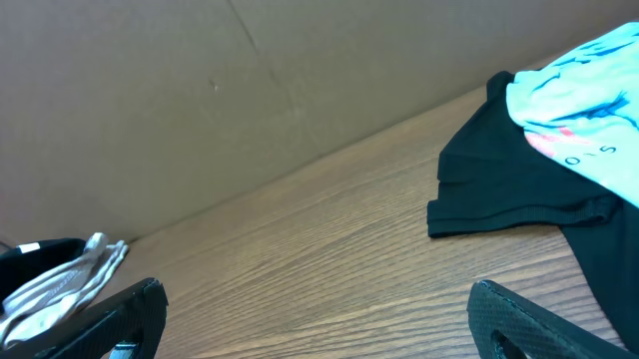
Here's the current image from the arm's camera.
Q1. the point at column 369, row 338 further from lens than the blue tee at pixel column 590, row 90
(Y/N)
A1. N

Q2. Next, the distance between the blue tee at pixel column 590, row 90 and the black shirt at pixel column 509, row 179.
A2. It's about 5.5 inches.

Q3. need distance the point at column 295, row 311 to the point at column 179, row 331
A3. That's roughly 7.0 inches.

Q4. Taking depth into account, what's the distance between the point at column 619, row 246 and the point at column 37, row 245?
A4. About 33.1 inches, straight-line.

